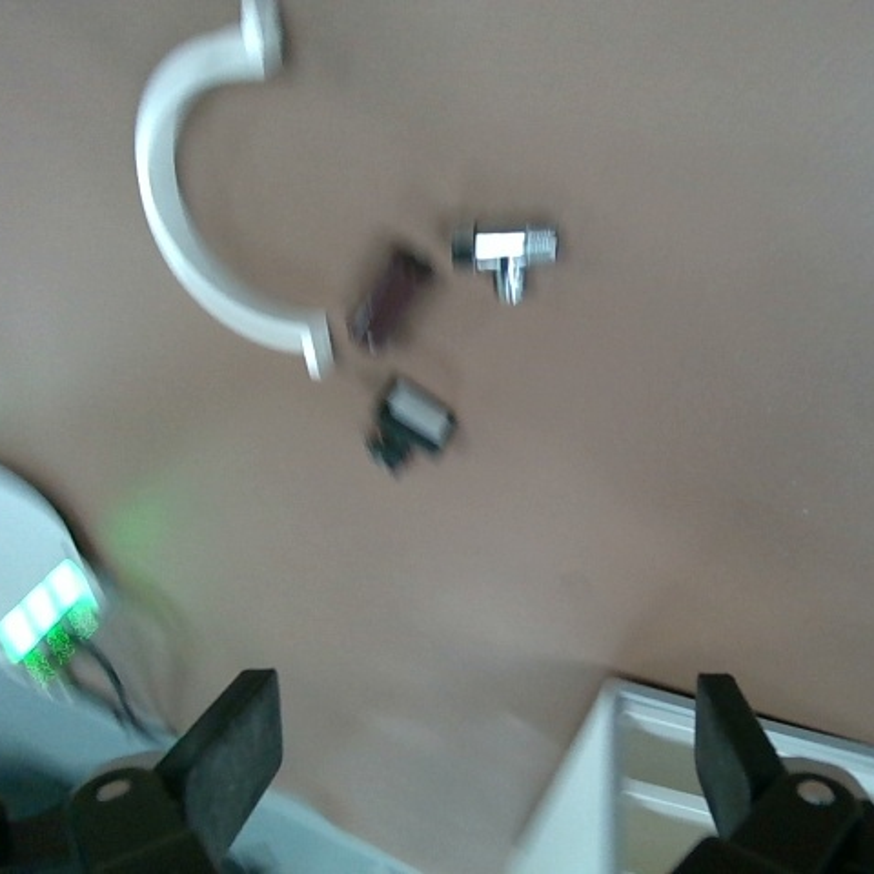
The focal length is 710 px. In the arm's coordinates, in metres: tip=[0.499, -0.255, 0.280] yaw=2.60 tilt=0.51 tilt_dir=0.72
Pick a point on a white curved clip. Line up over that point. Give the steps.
White curved clip: at (241, 53)
Spot straight below the gripper: (596, 282)
Offset right in the image ≈ -0.183 m
Offset up in the image ≈ 0.118 m
Image right, in the arm's axes = (cos(yaw), sin(yaw)) = (cos(2.60), sin(2.60)) = (-0.857, 0.516)
Image up, in the arm's axes = (-sin(yaw), cos(yaw)) = (-0.516, -0.857)
Move = offset right × image right + offset up × image up = -0.183 × (-0.857, 0.516) + 0.118 × (-0.516, -0.857) = (0.096, -0.196) m
Target = tip + move = (0.499, -0.255) + (0.096, -0.196) = (0.595, -0.451) m
Distance to move = √(0.096² + (-0.196)²) = 0.218 m
Lined up before moving (within 0.02 m)? 0.218 ≥ 0.02, so no
